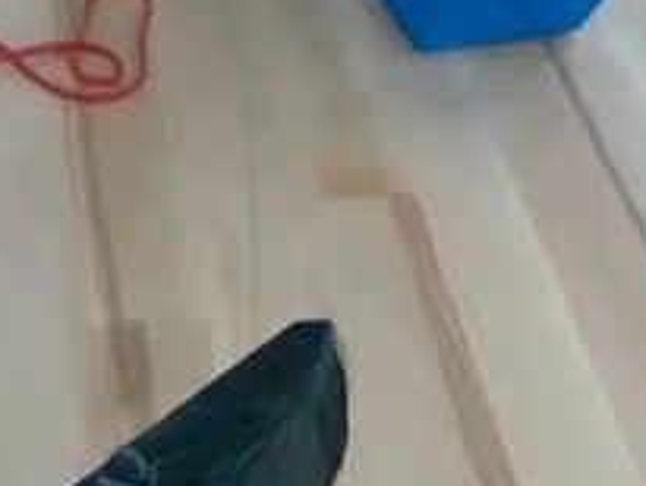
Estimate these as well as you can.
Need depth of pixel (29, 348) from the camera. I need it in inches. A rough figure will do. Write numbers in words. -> thirteen inches
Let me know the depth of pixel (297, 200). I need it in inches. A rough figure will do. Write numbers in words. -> fifteen inches
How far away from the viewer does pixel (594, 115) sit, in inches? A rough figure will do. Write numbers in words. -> eighteen inches
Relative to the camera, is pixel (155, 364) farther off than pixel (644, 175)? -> no
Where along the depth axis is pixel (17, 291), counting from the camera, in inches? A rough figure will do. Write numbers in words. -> fourteen inches
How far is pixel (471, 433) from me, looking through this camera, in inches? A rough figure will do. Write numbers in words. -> thirteen inches
